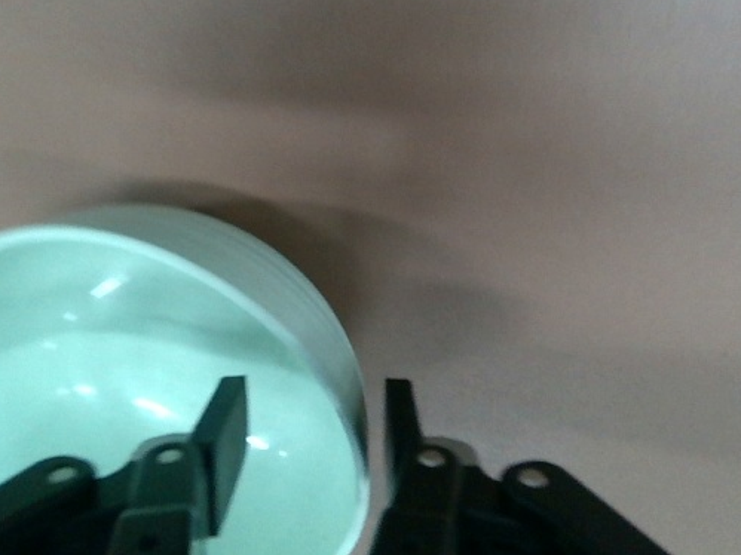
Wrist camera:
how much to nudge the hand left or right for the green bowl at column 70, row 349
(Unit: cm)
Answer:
left: 8.8 centimeters
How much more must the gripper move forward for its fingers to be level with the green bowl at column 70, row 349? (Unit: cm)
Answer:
~3.6 centimeters
